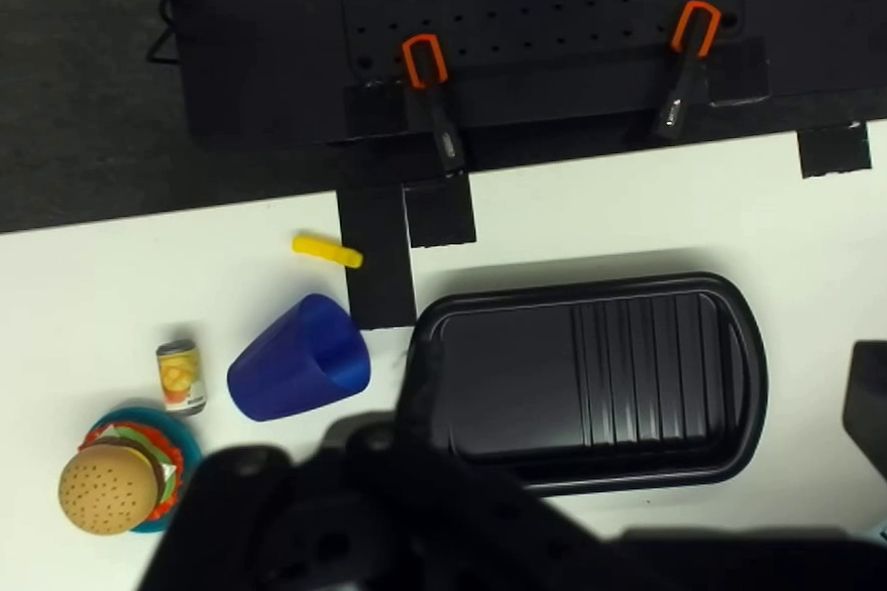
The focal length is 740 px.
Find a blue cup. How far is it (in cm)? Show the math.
Pixel: (299, 370)
Edge pixels: (230, 395), (358, 331)
Span in pixels = sqrt((358 - 230)^2 + (395 - 331)^2) = 143 px
True span: about 10.1 cm
Depth = focal length * true span / span in pixels = 740 * 10.1 / 143 = 52.3 cm
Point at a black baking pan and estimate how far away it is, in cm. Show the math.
Pixel: (585, 385)
Edge pixels: (574, 284), (589, 492)
Span in pixels = sqrt((589 - 574)^2 + (492 - 284)^2) = 209 px
True span: about 15.1 cm
Depth = focal length * true span / span in pixels = 740 * 15.1 / 209 = 53.5 cm
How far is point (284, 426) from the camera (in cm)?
57.4
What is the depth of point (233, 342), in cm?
57.4
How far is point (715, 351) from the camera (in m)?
0.543
